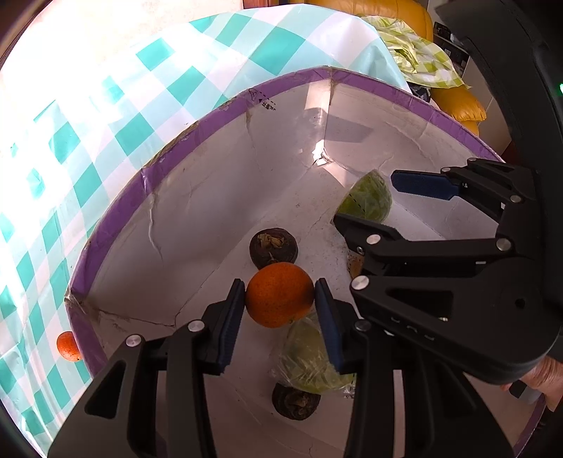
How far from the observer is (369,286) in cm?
7.4

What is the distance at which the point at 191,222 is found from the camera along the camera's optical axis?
13.8 centimetres

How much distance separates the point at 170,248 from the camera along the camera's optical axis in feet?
0.424

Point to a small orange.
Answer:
(67,346)

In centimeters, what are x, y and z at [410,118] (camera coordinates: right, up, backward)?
(10.5, 9.2, -13.6)

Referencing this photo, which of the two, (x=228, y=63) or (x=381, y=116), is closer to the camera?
(x=381, y=116)

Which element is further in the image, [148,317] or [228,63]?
[228,63]

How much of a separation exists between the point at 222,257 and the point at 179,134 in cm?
11.3

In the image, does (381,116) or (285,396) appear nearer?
(285,396)

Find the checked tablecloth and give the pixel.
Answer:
(105, 98)

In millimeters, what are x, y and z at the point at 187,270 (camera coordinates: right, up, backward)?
(-72, -30, -154)

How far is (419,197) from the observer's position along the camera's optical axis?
18.5 cm

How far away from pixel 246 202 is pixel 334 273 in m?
0.096

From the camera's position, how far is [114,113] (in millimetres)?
240

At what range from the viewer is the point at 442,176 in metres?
0.109

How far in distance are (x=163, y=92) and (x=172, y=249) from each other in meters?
0.288

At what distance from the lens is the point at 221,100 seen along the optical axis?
232 millimetres

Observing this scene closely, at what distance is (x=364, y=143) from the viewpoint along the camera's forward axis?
0.611 ft

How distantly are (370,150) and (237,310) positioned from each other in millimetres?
184
